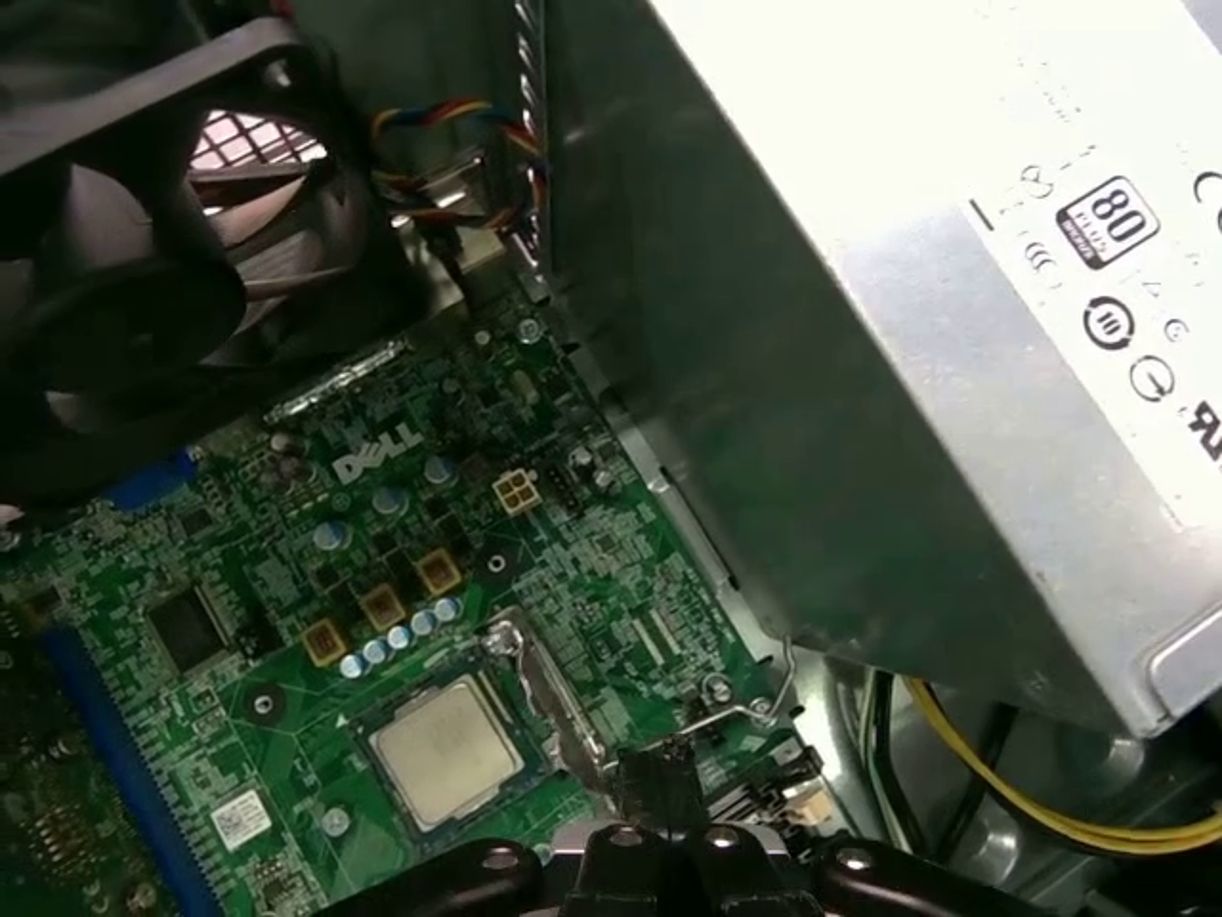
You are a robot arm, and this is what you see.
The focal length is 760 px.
Operator: relative to the small square cpu, is the black fan left or right in the picture?
1) right
2) left
Robot: 2)
Operator: left or right: which way does the white label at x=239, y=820 go to reach the small square cpu?
1) left
2) right
Robot: 2)
Operator: Using the black fan as the anchor, which vertical direction in the image is the small square cpu? Select up or down.
1) down
2) up
Robot: 1)
Operator: Toward the black fan in the image: is the white label moved up or down?
1) up
2) down
Robot: 1)
Operator: The black fan is the target. Does the small square cpu need to go farther from the camera or closer to it to reach it? Select one.
1) farther
2) closer
Robot: 2)
Operator: Does the small square cpu have a width larger than 4.8 centimetres?
1) Yes
2) No
Robot: 2)
